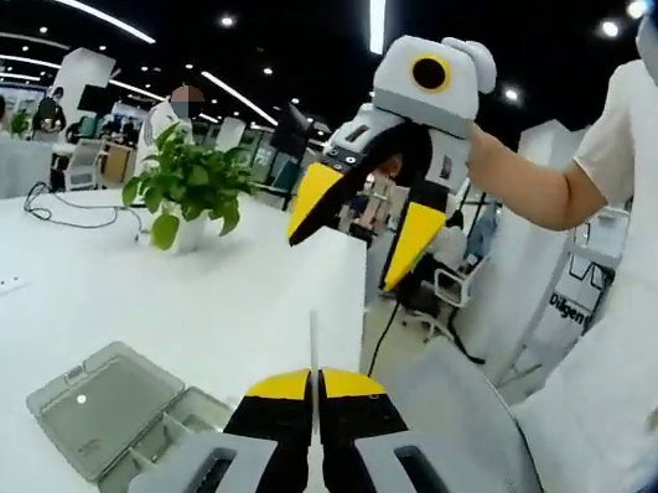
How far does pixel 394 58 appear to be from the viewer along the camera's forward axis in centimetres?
13.7

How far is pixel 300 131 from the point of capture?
199.9 centimetres

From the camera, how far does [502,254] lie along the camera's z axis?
85.06 inches

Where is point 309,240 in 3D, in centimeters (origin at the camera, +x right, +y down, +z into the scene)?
(-9.2, -2.6, 120.6)

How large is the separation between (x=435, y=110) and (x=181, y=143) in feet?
2.021

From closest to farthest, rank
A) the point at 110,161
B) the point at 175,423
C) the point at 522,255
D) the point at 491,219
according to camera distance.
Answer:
the point at 175,423
the point at 522,255
the point at 491,219
the point at 110,161

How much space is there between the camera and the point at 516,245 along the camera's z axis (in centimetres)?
201.0

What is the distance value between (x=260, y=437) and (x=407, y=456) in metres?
0.040

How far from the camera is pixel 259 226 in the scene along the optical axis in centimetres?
114.5

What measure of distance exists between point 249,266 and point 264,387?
62.6cm

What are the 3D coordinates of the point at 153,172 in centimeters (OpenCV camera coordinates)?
(-42.2, -18.3, 50.8)

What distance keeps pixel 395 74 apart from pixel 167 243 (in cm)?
58.2

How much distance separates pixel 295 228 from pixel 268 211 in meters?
1.521

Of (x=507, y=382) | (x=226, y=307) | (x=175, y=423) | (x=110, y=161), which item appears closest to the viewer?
(x=175, y=423)

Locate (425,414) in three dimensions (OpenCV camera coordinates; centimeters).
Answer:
(11.4, 19.0, 23.8)

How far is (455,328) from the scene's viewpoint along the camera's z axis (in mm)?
2445

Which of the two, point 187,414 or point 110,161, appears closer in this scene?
point 187,414

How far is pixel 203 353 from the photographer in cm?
31.7

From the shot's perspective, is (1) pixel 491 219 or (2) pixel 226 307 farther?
(1) pixel 491 219

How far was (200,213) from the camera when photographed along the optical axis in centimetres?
57.9

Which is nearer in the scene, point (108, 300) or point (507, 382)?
point (108, 300)

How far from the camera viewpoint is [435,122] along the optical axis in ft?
0.521

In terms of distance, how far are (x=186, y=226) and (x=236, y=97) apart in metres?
5.214
